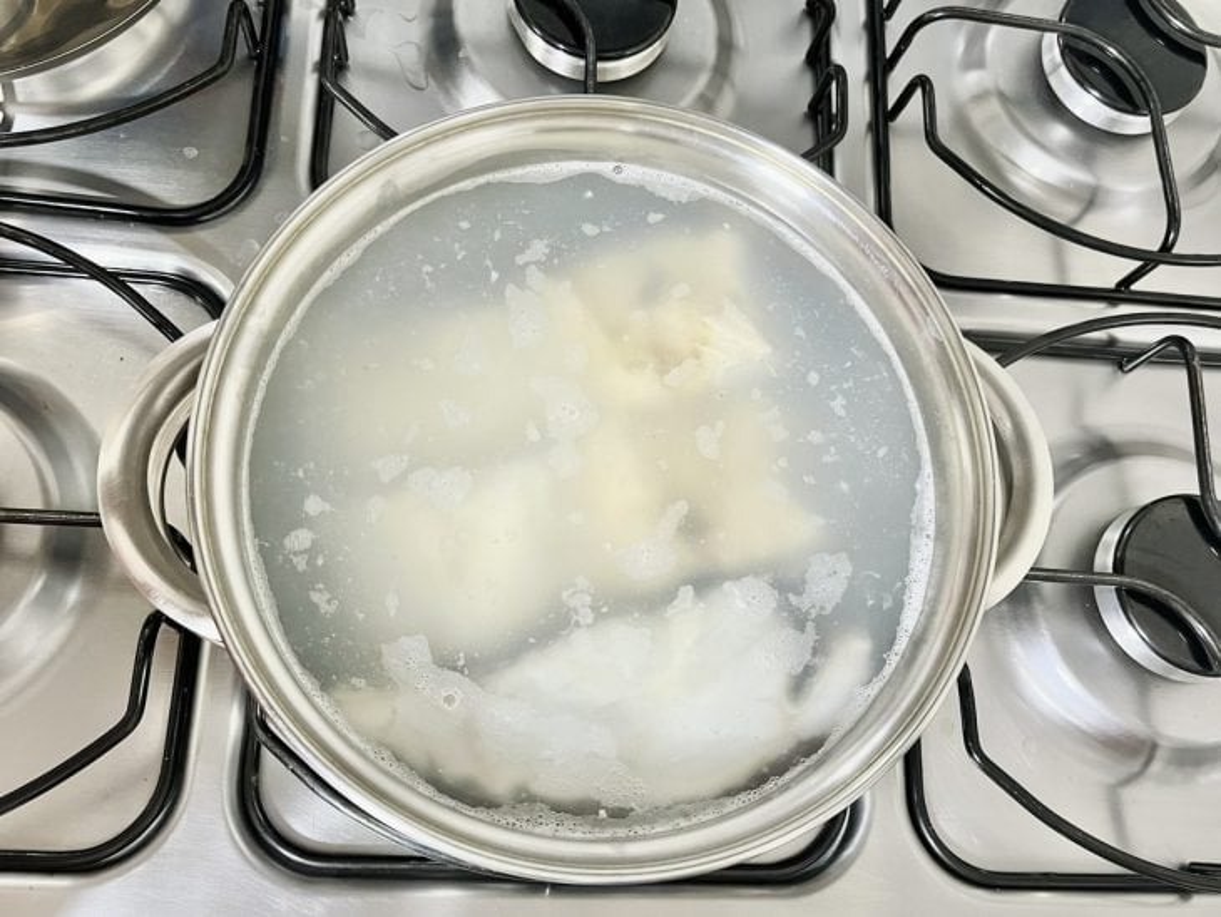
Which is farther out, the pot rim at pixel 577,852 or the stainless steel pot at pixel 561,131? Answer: stainless steel pot
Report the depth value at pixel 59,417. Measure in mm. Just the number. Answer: 644
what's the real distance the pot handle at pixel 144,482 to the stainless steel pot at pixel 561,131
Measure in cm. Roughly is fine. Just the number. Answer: 21
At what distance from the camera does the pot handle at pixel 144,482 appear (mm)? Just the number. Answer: 569
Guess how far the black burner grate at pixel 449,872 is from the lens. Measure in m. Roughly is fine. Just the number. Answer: 0.62
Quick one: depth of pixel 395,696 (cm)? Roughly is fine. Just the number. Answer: 59
